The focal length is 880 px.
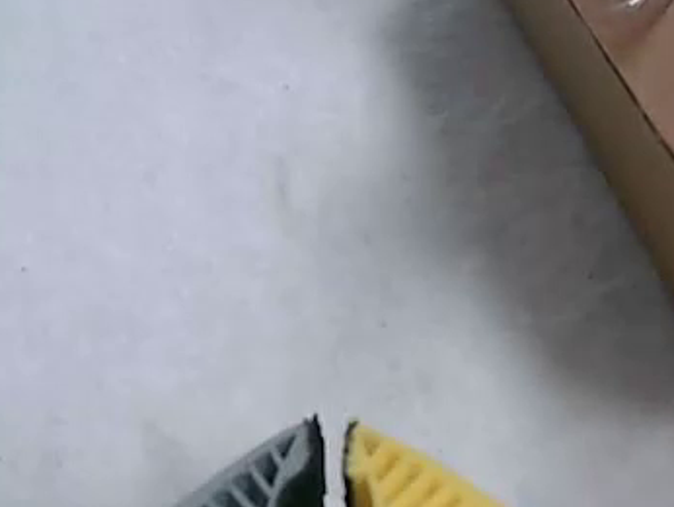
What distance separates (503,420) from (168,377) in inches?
3.06

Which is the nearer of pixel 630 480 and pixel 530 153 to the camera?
pixel 630 480

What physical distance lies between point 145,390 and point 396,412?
0.195ft

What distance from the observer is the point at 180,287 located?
215mm

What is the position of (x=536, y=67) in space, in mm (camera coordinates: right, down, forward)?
(51, -48, 223)

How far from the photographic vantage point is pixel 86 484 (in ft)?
0.649

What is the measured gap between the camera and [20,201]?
0.241m

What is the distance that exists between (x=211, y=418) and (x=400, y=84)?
9.7 cm

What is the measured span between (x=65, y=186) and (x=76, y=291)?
0.033 m

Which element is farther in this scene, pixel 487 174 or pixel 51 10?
pixel 51 10

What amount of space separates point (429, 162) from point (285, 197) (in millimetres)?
37

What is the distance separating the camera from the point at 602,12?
22.2 centimetres

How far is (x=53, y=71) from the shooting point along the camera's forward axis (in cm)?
26.1

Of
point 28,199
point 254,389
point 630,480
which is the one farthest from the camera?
point 28,199

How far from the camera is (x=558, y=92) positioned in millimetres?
218

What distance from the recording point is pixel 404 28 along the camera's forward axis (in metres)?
0.236

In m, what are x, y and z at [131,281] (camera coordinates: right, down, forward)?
(-0.051, 0.007, 0.220)

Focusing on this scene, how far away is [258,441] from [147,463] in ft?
0.083

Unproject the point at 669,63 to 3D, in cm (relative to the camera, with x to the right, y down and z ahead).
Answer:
(8.2, -4.7, 21.4)

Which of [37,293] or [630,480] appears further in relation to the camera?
[37,293]

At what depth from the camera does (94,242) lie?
22.8 cm

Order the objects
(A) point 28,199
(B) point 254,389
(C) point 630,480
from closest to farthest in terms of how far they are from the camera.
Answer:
(C) point 630,480, (B) point 254,389, (A) point 28,199

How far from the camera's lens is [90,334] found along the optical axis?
21.6 centimetres
